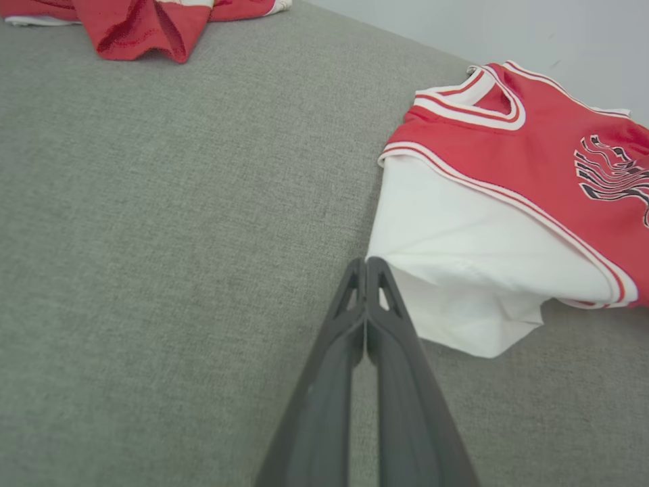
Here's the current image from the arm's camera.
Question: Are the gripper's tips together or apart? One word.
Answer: Together

Question: Give me the depth of the white sleeve at (470,263). Measure in cm. Roughly is fine.
Answer: 14cm

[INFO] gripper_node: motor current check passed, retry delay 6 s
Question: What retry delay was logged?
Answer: 6 s

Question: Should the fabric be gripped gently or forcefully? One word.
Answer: Gently

Question: whether the spot at (93,157) is farther from the viewer than the spot at (6,422)
Return a boolean.
Answer: true

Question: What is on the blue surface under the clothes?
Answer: The surface is grey, not blue; red and white clothing is on it.

Question: Camera distance of the spot at (487,261)? Measure in cm. Roughly is fine.
Answer: 15cm

